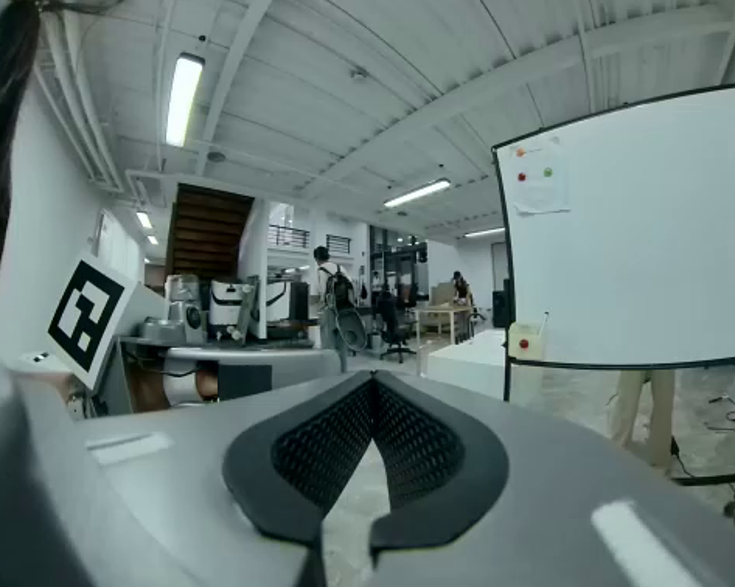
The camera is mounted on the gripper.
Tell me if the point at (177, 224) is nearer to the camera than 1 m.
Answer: no
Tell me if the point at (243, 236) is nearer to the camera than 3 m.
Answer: no
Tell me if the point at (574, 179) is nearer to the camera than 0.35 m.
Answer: no
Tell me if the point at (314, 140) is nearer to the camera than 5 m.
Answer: yes
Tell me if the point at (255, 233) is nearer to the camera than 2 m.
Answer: no
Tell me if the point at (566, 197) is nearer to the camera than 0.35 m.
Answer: no
